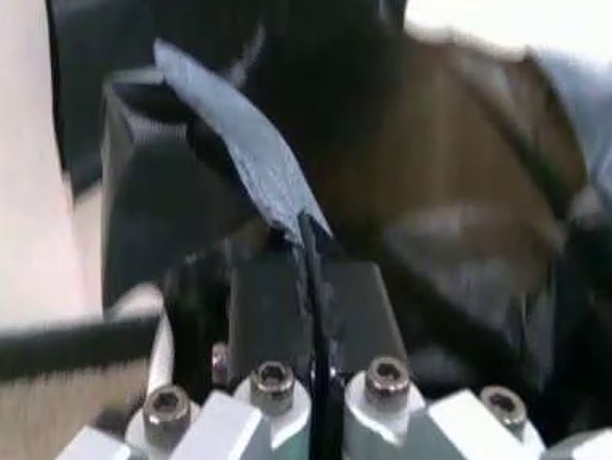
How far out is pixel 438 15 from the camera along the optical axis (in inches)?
20.28

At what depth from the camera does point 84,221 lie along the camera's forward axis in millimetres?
457

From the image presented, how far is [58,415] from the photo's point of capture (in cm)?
48.4

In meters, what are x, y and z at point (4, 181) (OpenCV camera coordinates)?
(-0.253, -0.030, 0.409)

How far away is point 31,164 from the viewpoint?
413 mm

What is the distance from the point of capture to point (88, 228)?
0.462 m

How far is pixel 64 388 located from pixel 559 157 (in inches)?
18.46

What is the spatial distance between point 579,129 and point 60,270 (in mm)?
423

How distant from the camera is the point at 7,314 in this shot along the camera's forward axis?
0.462m

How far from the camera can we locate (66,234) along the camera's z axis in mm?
455

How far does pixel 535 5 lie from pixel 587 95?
1.216 feet

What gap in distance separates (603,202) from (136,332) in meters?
0.437

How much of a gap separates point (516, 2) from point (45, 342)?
53.9 cm

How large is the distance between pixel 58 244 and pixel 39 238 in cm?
1.8

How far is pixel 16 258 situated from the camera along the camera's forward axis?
443 millimetres

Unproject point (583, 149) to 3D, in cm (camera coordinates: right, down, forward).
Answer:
(11.8, -2.5, 23.4)

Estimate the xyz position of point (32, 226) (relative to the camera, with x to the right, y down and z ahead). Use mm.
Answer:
(-243, -2, 437)

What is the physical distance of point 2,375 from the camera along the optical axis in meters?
0.482
